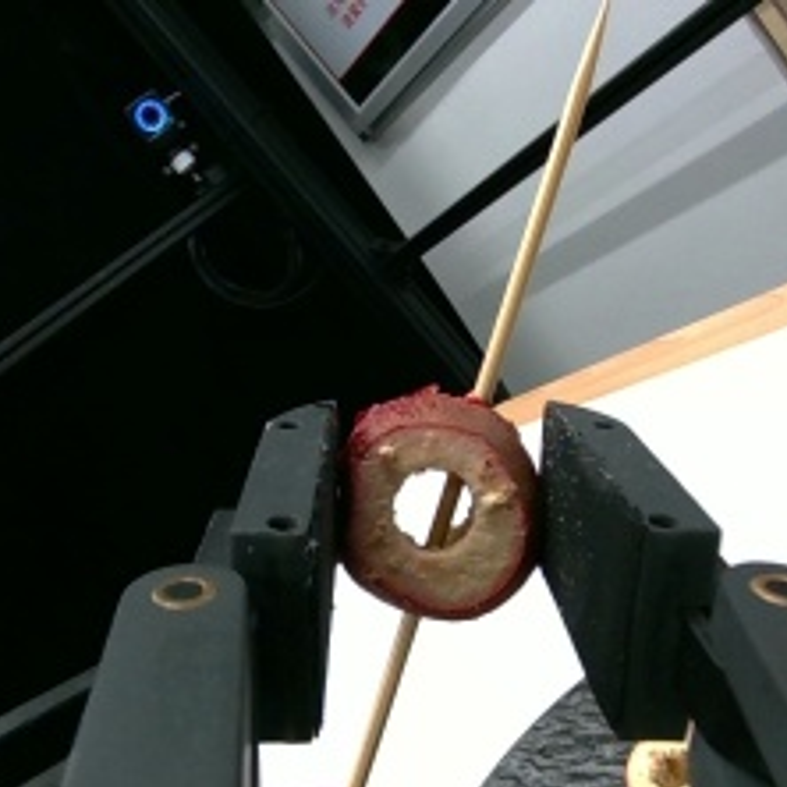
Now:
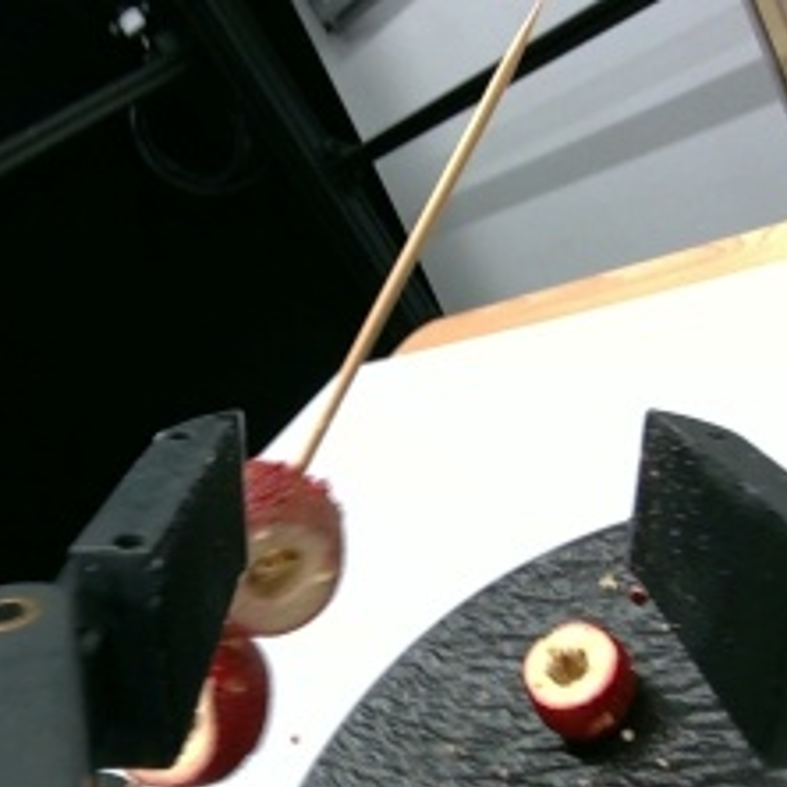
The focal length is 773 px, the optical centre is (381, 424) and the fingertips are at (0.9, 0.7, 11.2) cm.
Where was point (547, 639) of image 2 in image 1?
[647, 742]
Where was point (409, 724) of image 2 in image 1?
out of view
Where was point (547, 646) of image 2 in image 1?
[648, 749]
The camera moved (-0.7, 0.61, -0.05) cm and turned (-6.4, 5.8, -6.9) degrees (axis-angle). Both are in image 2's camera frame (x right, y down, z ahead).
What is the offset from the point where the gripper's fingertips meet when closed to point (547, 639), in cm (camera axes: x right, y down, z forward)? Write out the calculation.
Match in image 1: (647, 742)
Lens distortion: small
Without the rotation = (647, 742) rotated by (6.4, -5.8, 6.9) degrees = (522, 661)
Shift in x = 522 - 547 = -25 px
Pixels from centre = 522 - 381 = 141 px
Depth = (focal length * move right - pixels from centre * move ahead) / shift = (773 * (-0.7) - 141 * (-0.05)) / (-25) = (-541.1 - (-7.05)) / (-25) = -534.05 / (-25) = 21.4 cm
Right of the camera = (x - centre x) * depth / focal length = (547 - 381) * 21.4 / 773 = 4.6 cm
Down from the camera = (y - centre y) * depth / focal length = (639 - 424) * 21.4 / 773 = 6.0 cm
From the fingertips = (right, down, depth) - fingertips = (4.6, 6.0, 21.4) - (0.9, 0.7, 11.2) = (3.7, 5.3, 10.2) cm
Between the fingers? no
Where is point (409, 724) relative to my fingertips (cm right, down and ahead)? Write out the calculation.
Match in image 1: out of view, so can't triangulate
Depth by eye: about 23.4 cm
Right of the camera = (x - centre x) * depth / focal length = (409 - 381) * 23.4 / 773 = 0.8 cm
Down from the camera = (y - centre y) * depth / focal length = (724 - 424) * 23.4 / 773 = 9.1 cm
From the fingertips = (right, down, depth) - fingertips = (0.8, 9.1, 23.4) - (0.9, 0.7, 11.2) = (-0.1, 8.4, 12.2) cm
Between the fingers? no
